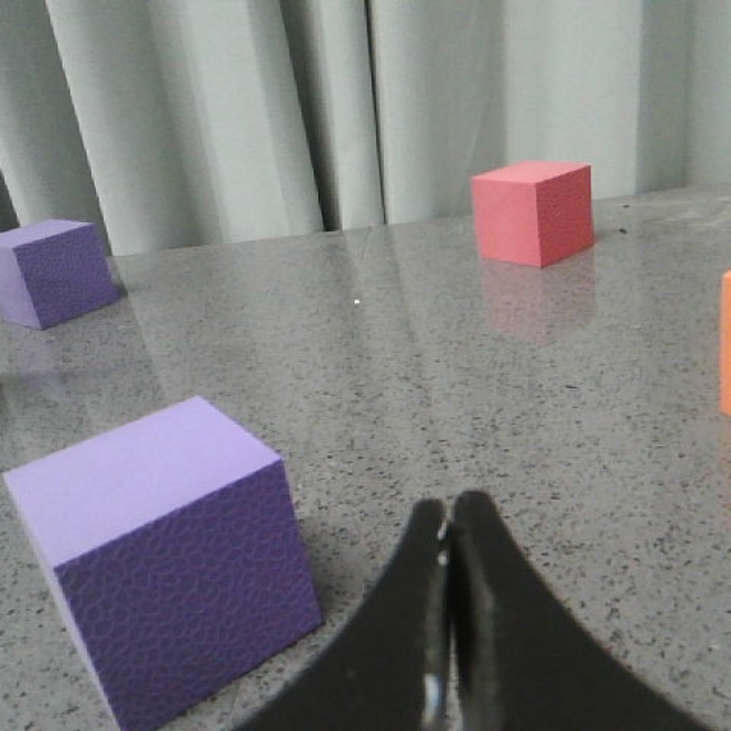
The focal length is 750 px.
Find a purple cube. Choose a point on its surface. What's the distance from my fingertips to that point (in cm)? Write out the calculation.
Where the fingertips would meet: pixel (465, 553), depth ~ 11.7 cm
Purple cube: pixel (169, 553), depth ~ 19.3 cm
Ahead = object depth - fingertip depth = 19.3 - 11.7 = 7.6 cm
Right of the fingertips ~ -7.4 cm
Down from the fingertips ~ 2.1 cm
Distance = sqrt(ahead**2 + right**2 + down**2) = sqrt(7.6**2 + (-7.4)**2 + 2.1**2) = 10.8 cm
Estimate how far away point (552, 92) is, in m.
0.668
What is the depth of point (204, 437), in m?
0.226
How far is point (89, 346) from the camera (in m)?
0.481
